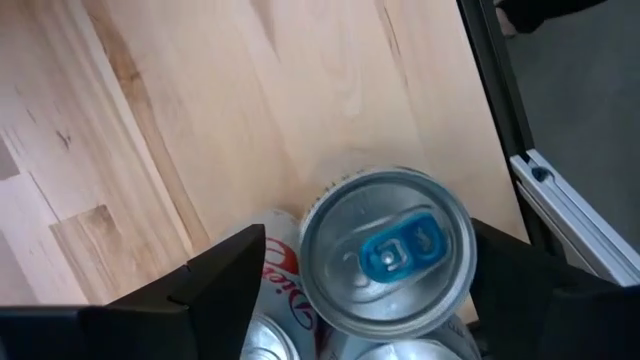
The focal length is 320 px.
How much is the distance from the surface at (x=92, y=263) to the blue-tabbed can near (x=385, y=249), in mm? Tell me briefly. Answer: Roughly 227 mm.
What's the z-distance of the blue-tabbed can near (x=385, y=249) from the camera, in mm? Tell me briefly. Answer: 91 mm.
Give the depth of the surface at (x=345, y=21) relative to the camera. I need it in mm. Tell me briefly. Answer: Somewhere near 212 mm.
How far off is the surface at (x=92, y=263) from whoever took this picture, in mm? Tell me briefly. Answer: 226 mm or so.
